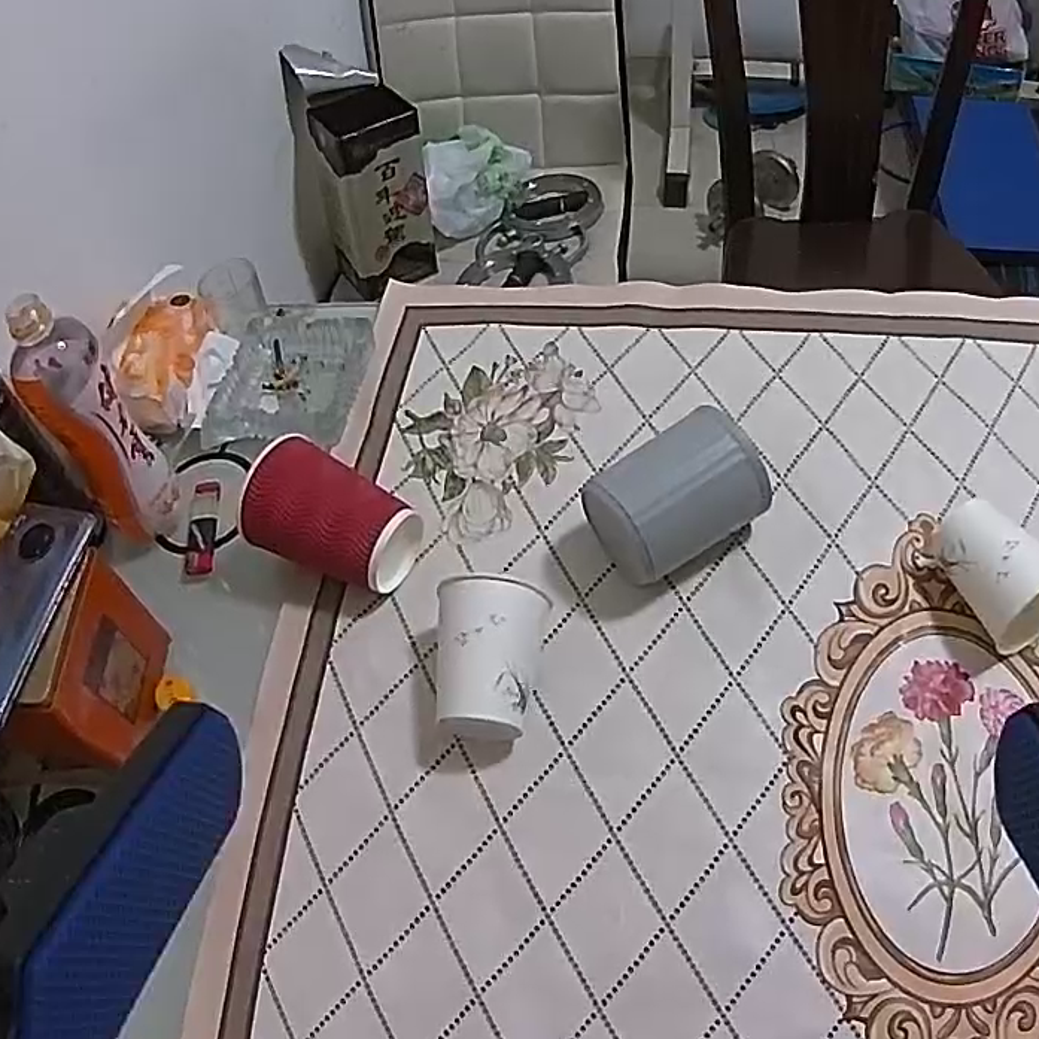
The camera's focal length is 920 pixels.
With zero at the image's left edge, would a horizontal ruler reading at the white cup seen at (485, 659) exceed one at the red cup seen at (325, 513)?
yes
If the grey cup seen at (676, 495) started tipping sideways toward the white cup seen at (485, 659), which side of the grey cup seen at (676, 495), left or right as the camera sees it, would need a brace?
left
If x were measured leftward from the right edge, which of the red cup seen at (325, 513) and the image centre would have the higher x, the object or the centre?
the object
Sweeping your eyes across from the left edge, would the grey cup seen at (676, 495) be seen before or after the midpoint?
after
